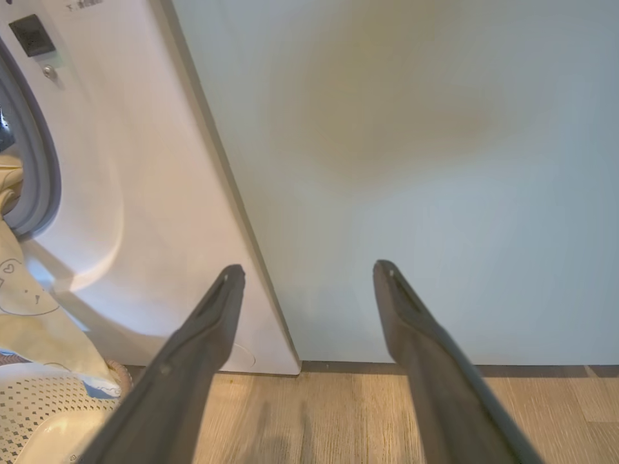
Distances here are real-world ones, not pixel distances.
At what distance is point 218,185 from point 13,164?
311 mm

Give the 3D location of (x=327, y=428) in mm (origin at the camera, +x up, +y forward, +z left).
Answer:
(-270, 431, -24)

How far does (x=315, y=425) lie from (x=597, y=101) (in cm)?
46.0

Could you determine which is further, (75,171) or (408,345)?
(75,171)

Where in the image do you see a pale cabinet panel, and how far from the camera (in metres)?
[446,162], 0.206 metres

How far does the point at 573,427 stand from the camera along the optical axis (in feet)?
1.269

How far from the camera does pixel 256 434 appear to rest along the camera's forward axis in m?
0.437

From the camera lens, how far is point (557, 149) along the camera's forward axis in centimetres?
19.2

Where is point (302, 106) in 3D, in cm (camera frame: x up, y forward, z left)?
(7.6, 19.1, 0.5)

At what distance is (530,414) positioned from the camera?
0.407 meters

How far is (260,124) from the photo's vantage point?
0.201m

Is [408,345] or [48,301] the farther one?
[48,301]

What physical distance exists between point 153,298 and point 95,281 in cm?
6.6

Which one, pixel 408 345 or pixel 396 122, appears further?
pixel 396 122

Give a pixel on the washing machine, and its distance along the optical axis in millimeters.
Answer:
[111, 193], 270 millimeters

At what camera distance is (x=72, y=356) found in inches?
13.74

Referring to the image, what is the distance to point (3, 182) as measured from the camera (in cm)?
33.8

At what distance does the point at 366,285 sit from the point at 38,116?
30.6 centimetres

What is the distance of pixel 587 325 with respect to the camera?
0.309 m
